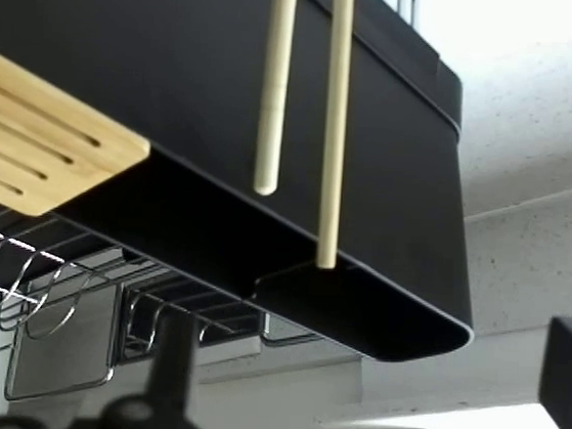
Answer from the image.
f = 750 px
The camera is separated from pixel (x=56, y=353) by 23 in.
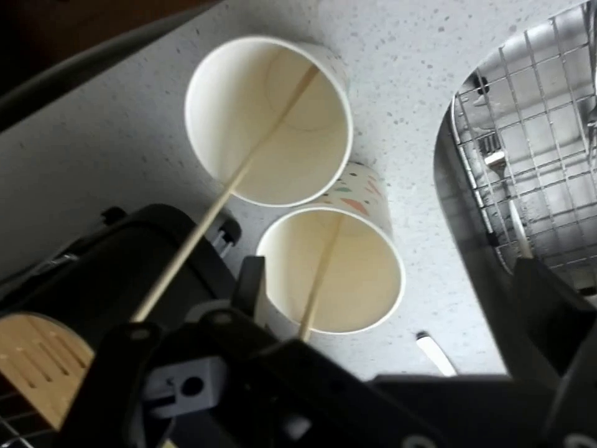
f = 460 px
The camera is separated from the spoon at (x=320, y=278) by 12 in.
